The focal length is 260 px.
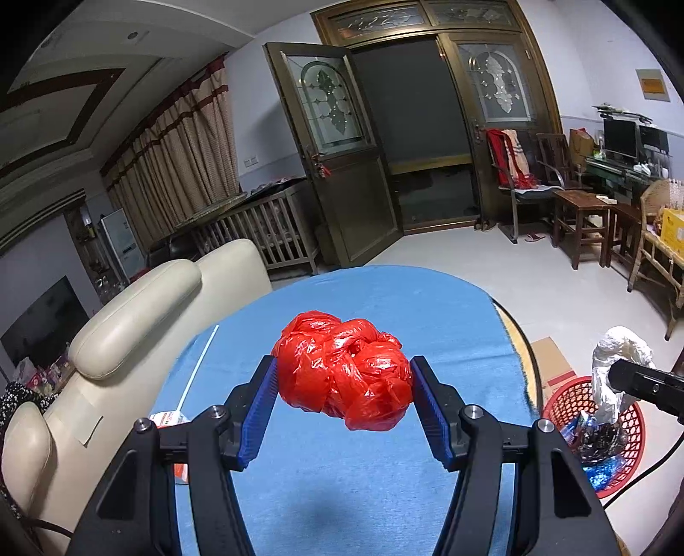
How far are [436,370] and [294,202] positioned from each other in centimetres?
203.4

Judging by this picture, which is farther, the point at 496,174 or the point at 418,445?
the point at 496,174

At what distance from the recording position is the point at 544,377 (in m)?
0.48

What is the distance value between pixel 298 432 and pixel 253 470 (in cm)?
10.5

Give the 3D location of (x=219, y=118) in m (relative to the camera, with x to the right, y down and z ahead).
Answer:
(-1.394, -2.002, 2.298)

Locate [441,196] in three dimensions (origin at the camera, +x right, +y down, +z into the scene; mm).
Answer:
(1103, -1074, 2633)

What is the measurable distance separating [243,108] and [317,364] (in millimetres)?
3187

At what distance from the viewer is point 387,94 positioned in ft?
6.81

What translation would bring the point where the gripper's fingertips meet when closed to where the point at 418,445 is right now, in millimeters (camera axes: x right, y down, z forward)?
(111, 184, 192)

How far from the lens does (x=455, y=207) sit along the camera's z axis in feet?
8.72

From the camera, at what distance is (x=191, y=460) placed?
53 mm

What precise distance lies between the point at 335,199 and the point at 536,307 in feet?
5.44

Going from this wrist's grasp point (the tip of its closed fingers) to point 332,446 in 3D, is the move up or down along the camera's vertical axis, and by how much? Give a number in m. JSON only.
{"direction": "down", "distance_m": 0.202}

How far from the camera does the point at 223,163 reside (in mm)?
2631

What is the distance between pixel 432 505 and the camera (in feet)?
0.77

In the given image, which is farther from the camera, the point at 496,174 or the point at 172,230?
the point at 172,230

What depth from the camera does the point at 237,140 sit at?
248.9 centimetres

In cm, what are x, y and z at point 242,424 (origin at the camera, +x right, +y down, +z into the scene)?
(-3.2, 4.2, 7.3)

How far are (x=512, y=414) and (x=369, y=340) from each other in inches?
13.35

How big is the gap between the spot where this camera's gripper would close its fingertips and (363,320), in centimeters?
2.4

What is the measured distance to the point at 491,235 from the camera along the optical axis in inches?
85.52

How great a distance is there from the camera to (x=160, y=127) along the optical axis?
2.38 metres

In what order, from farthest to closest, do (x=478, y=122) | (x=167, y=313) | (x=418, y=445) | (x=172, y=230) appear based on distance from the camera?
(x=172, y=230), (x=478, y=122), (x=167, y=313), (x=418, y=445)

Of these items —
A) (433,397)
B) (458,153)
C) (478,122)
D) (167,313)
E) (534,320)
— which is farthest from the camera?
(458,153)

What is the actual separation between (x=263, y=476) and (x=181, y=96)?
12.372ft

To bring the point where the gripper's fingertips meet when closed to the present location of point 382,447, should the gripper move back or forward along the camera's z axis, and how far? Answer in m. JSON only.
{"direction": "forward", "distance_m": 0.207}

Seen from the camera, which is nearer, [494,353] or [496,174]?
[494,353]
